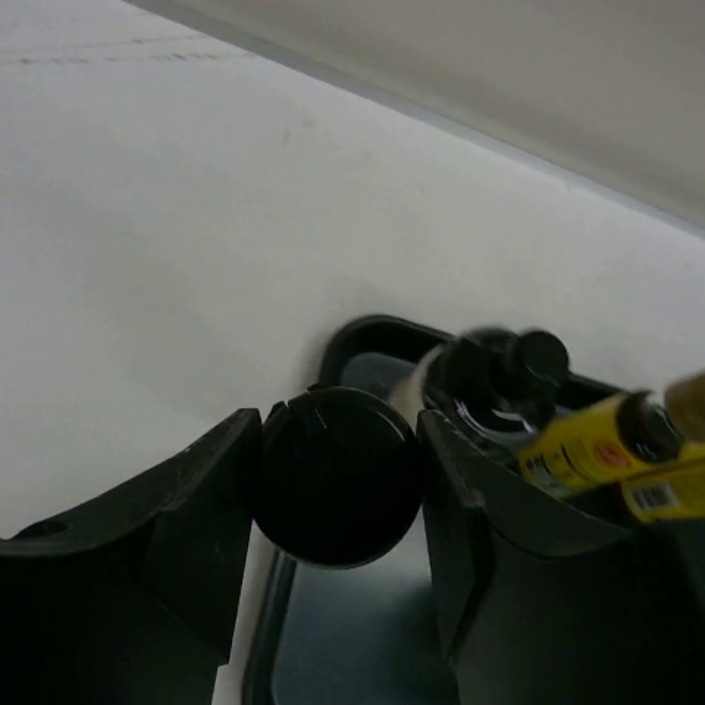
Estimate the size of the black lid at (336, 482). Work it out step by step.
Physical size ≈ 3.8 cm
Endpoints: (313, 563), (363, 392)
Apparent size = √((363 − 313)² + (563 − 392)²) = 178 px
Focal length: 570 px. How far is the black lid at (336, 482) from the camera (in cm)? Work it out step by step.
Distance from the camera = focal length × physical size / apparent size = 570 × 3.8 / 178 = 12.2 cm
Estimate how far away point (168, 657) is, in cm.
8.0
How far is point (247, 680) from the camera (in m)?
0.26
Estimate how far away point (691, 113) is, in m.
0.42
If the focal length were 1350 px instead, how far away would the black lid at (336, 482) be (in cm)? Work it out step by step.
Distance from the camera = focal length × physical size / apparent size = 1350 × 3.8 / 178 = 28.8 cm
